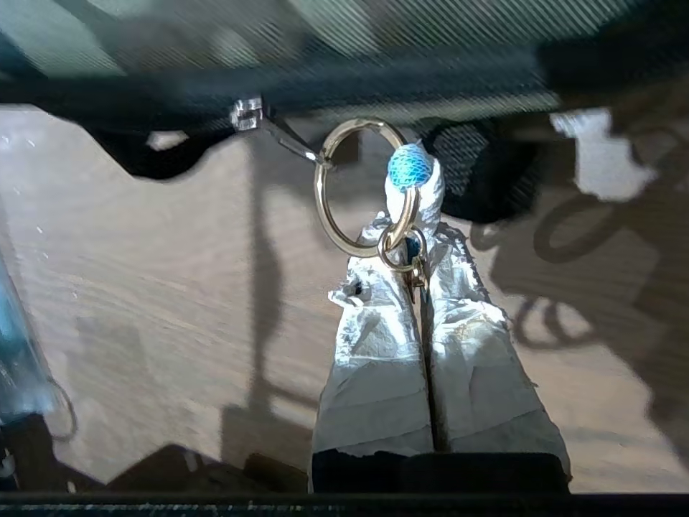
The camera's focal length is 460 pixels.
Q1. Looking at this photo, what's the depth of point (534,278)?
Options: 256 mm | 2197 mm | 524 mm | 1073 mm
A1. 256 mm

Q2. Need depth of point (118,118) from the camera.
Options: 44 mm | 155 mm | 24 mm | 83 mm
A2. 155 mm

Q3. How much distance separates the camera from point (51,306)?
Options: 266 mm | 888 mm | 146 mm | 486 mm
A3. 486 mm

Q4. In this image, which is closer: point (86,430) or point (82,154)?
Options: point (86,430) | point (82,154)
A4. point (82,154)

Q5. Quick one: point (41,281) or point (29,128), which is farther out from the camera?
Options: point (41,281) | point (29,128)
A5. point (41,281)

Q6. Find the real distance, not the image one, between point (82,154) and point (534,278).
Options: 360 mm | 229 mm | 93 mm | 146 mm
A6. 360 mm

